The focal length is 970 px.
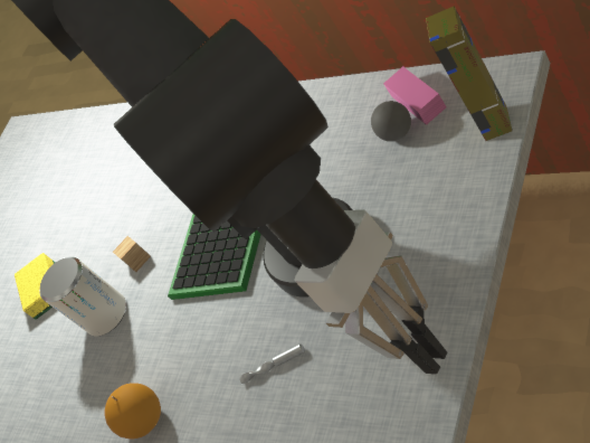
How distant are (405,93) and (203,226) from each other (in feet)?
1.161

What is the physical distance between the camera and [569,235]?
6.379ft

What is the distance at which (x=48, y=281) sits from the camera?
1396mm

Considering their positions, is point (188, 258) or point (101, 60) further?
point (188, 258)

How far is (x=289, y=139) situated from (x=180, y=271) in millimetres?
738

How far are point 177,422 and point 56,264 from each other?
0.305m

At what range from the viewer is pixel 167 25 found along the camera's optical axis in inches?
30.14

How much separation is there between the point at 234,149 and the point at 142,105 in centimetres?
7.6

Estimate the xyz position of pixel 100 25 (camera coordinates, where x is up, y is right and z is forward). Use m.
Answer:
(0.159, -0.157, 0.798)

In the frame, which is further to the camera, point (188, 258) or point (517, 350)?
point (517, 350)

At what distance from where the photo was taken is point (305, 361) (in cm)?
122.3

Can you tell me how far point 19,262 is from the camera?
165.3 centimetres

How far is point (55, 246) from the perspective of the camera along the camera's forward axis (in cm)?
162.8

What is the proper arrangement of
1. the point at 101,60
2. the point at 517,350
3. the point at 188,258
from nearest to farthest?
the point at 101,60 → the point at 188,258 → the point at 517,350

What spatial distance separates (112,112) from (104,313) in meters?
0.493

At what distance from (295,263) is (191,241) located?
0.742ft

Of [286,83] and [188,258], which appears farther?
[188,258]

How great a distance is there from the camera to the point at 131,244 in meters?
1.469

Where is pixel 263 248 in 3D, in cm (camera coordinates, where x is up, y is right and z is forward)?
(-3.9, -4.5, 137.8)

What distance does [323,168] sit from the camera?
4.630ft

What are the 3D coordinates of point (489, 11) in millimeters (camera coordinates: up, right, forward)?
(373, 346, 1709)

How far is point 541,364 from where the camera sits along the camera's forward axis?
1.812 metres

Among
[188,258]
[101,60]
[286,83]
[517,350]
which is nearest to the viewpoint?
[286,83]
